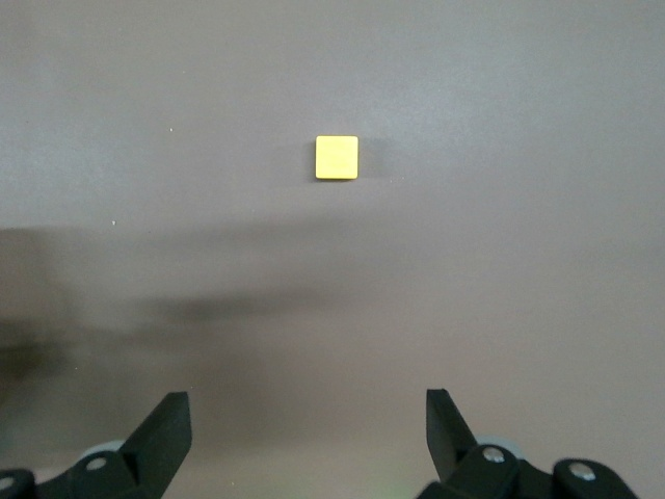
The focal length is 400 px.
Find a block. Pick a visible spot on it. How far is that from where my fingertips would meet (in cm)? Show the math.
Where the fingertips would meet: at (308, 397), depth ≈ 16.4 cm
Block: at (337, 157), depth ≈ 48.3 cm
Forward = object depth - fingertip depth = 48.3 - 16.4 = 31.9 cm
Right of the fingertips ≈ 1.3 cm
Down from the fingertips ≈ -17.2 cm
Distance = sqrt(forward^2 + right^2 + down^2) = sqrt(31.9^2 + 1.3^2 + (-17.2)^2) = 36.3 cm
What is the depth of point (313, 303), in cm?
57.0
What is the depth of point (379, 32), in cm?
49.4
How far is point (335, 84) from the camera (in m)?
0.51
